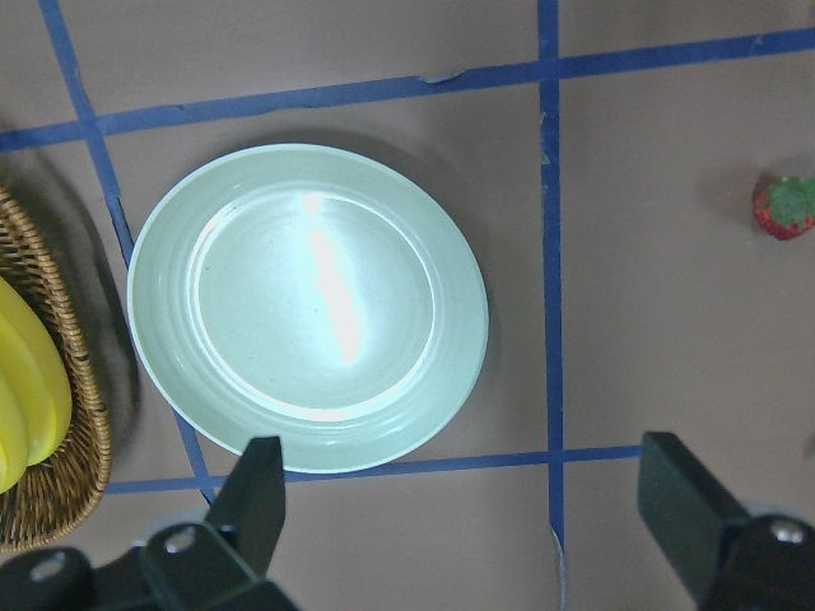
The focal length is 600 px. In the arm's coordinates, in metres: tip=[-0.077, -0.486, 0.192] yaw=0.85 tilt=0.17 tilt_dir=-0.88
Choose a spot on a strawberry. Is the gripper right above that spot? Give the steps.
Strawberry: pixel (782, 204)
Where the gripper would land: (454, 260)
Error right in the picture: about 0.162 m
Error up in the picture: about 0.029 m
Picture right, in the arm's axes = (cos(yaw), sin(yaw)) = (cos(0.85), sin(0.85)) = (0.660, 0.751)
Picture up, in the arm's axes = (-sin(yaw), cos(yaw)) = (-0.751, 0.660)
Move = error right * picture right + error up * picture up = 0.162 * (0.660, 0.751) + 0.029 * (-0.751, 0.660) = (0.085, 0.141) m
Goal = tip + move = (-0.077, -0.486) + (0.085, 0.141) = (0.008, -0.345) m
Distance to move = sqrt(0.085^2 + 0.141^2) = 0.165 m
Lined up (within 0.02 m)? 0.165 >= 0.02, so no
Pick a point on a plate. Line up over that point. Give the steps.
Plate: pixel (307, 299)
Where the gripper would land: (454, 260)
Error right in the picture: about -0.083 m
Error up in the picture: about -0.028 m
Picture right, in the arm's axes = (cos(yaw), sin(yaw)) = (cos(0.85), sin(0.85)) = (0.660, 0.751)
Picture up, in the arm's axes = (-sin(yaw), cos(yaw)) = (-0.751, 0.660)
Move = error right * picture right + error up * picture up = -0.083 * (0.660, 0.751) + (-0.028) * (-0.751, 0.660) = (-0.034, -0.081) m
Goal = tip + move = (-0.077, -0.486) + (-0.034, -0.081) = (-0.111, -0.567) m
Distance to move = sqrt((-0.034)^2 + (-0.081)^2) = 0.088 m
Lined up already (within 0.02 m)? 0.088 >= 0.02, so no
